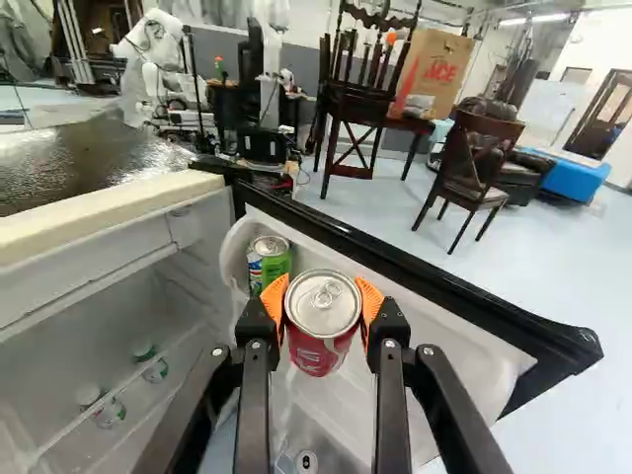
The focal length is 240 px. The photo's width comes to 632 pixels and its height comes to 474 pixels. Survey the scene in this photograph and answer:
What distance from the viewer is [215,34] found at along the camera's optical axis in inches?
100.55

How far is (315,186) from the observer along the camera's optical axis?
241.9cm

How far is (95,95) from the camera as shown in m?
4.158

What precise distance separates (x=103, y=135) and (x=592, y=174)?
4425 millimetres

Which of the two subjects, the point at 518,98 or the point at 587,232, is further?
the point at 518,98

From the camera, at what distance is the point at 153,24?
5.453 ft

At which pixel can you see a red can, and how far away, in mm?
(318, 354), 167 mm

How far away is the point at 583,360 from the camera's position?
0.682 feet

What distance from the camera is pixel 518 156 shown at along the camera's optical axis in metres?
2.676

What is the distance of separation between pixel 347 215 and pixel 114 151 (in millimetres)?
1736

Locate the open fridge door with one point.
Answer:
(444, 346)

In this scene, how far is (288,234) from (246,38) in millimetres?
3457

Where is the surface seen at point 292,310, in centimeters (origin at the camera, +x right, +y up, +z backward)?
(-2.2, -4.3, -15.8)

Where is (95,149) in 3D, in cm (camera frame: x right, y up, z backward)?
(-37.0, 15.5, -36.9)

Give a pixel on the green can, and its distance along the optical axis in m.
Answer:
(277, 265), 0.331 m

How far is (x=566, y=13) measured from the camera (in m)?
4.897

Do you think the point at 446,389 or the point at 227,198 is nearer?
the point at 446,389

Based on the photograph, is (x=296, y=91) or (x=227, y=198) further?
(x=296, y=91)

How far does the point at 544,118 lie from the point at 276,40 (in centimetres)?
672.2

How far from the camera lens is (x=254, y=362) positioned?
0.380 feet
